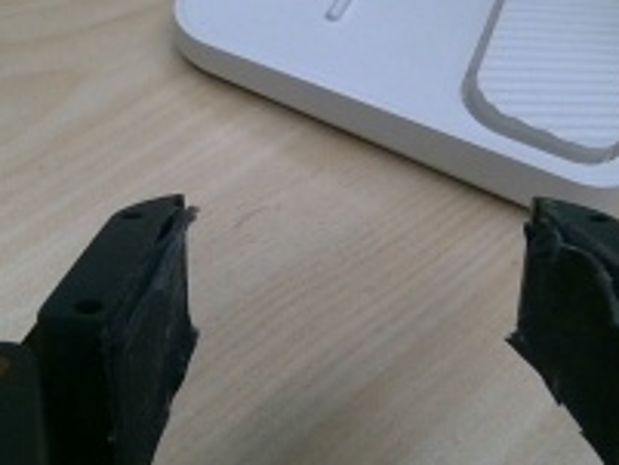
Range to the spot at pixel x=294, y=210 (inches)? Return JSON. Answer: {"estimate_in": 6.1}
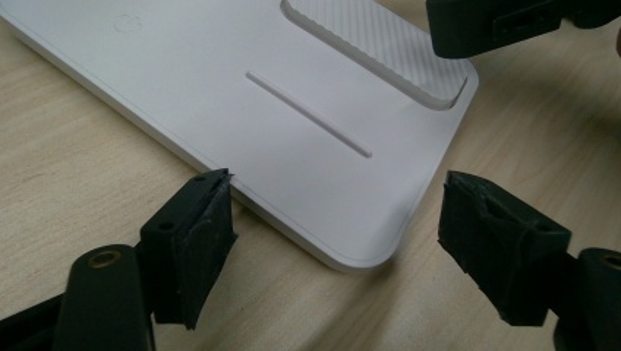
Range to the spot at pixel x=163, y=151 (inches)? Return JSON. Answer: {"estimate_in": 4.2}
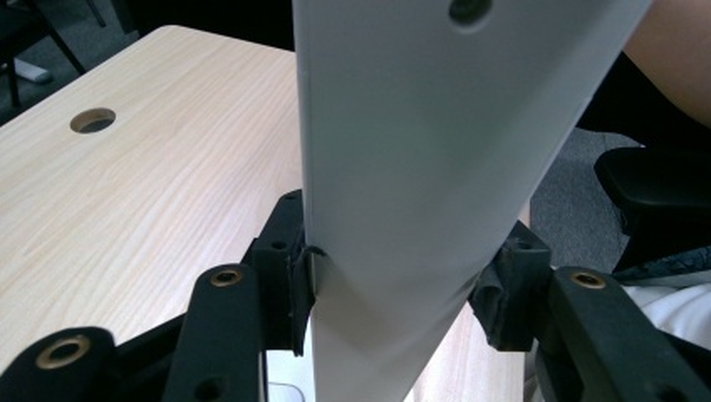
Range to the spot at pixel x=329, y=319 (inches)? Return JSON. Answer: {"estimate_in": 4.2}
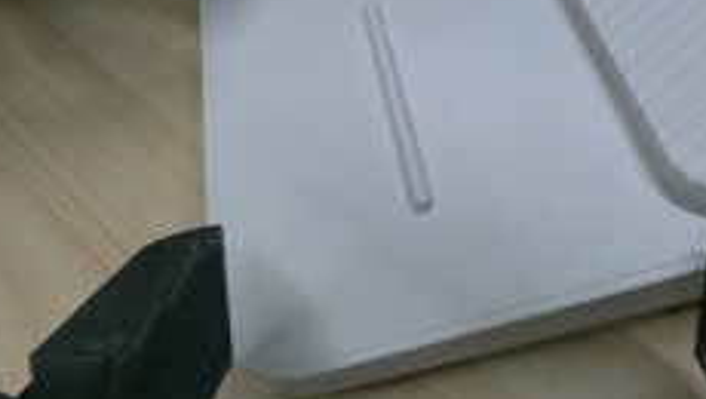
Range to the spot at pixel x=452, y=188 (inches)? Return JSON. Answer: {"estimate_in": 4.7}
